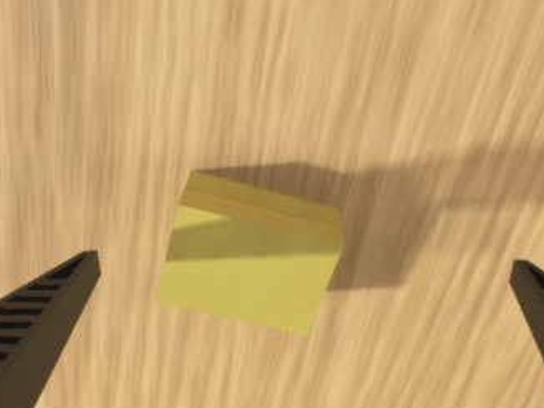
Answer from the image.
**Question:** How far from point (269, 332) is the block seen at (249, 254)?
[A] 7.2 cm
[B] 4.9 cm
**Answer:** [B]

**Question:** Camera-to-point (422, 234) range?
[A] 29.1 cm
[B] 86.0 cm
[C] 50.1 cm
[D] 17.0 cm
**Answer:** [D]

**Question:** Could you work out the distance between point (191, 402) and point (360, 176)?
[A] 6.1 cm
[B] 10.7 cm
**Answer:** [B]

